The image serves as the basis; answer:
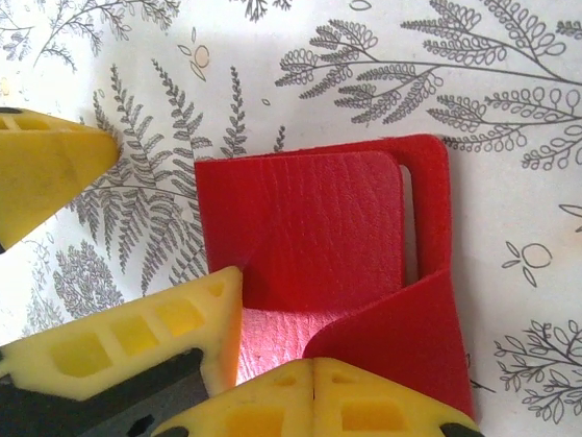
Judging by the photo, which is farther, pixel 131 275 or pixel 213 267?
pixel 131 275

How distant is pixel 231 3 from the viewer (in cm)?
13.1

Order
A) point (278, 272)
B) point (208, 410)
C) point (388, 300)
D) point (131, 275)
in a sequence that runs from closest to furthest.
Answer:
point (208, 410) → point (388, 300) → point (278, 272) → point (131, 275)

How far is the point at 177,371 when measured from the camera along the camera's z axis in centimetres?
8.7

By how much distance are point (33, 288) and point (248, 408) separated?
0.254 meters

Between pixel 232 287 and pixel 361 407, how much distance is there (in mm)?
54

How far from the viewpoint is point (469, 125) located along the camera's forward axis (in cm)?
9.2

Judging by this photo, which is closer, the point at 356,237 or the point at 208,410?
the point at 208,410

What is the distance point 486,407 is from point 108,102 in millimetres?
183

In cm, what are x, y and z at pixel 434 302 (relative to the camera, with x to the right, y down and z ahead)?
(3.4, 2.0, 9.3)

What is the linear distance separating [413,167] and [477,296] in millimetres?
35

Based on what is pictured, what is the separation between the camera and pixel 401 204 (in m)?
0.095

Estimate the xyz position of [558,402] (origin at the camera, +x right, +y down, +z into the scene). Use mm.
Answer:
(61, 42, 89)

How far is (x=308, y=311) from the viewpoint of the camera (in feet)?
0.376

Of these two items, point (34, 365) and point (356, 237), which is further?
point (356, 237)

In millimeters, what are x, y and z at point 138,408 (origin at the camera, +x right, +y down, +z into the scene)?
(-30, 37, 80)

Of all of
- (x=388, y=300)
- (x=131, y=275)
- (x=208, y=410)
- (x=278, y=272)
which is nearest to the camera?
(x=208, y=410)

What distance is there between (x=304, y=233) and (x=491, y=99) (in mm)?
56

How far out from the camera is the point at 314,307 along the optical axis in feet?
0.371

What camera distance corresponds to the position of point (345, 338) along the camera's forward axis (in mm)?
96

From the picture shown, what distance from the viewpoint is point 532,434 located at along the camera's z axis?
93 millimetres

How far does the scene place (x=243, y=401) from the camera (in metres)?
0.072

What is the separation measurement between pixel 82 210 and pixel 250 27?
0.137 m
